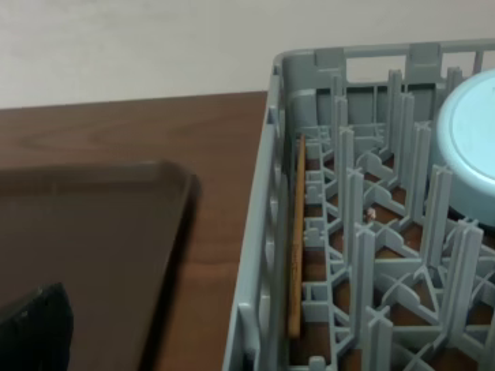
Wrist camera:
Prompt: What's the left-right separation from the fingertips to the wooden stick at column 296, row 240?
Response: Right by 1.1 cm.

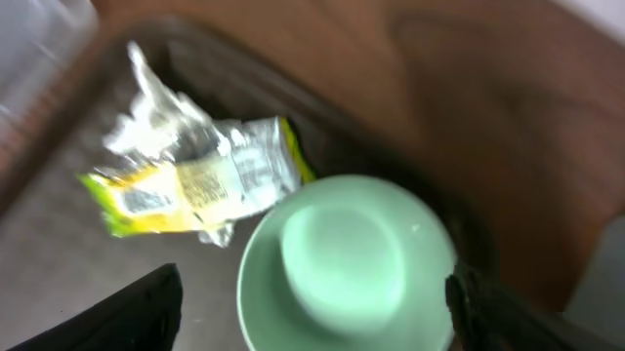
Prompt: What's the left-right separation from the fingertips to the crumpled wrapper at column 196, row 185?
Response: Left by 6.3 cm.

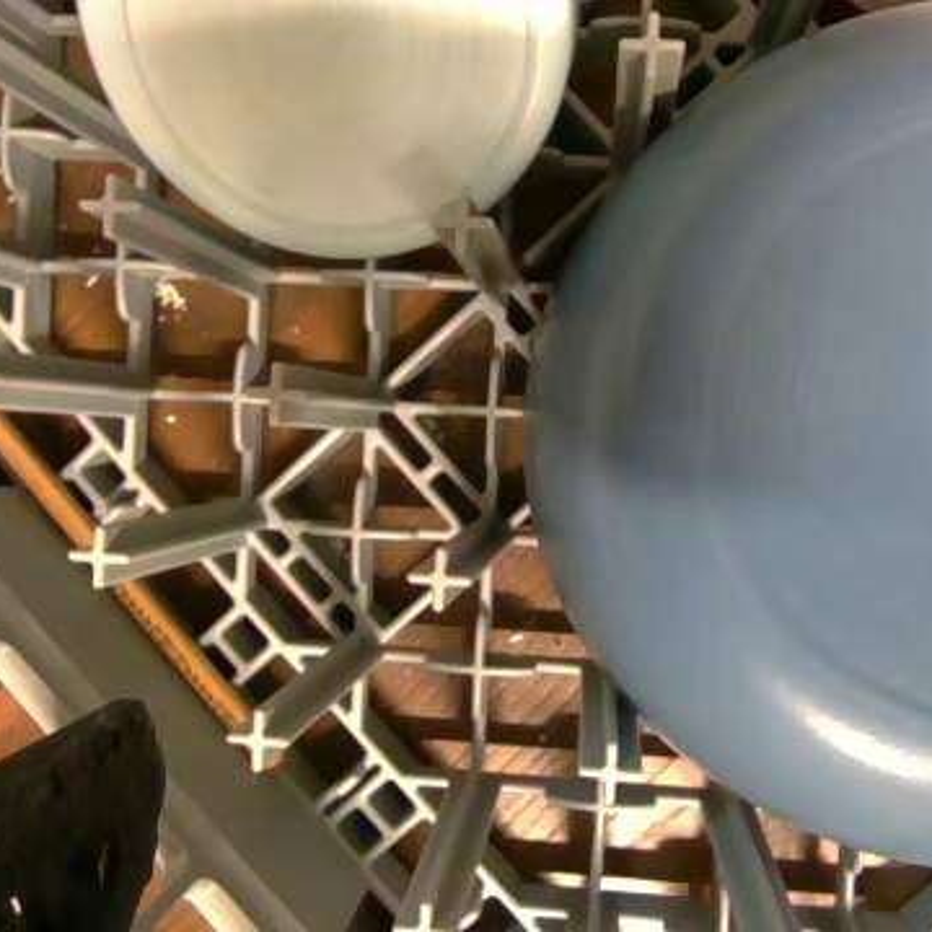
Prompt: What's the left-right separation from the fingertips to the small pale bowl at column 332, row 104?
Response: Left by 4.8 cm.

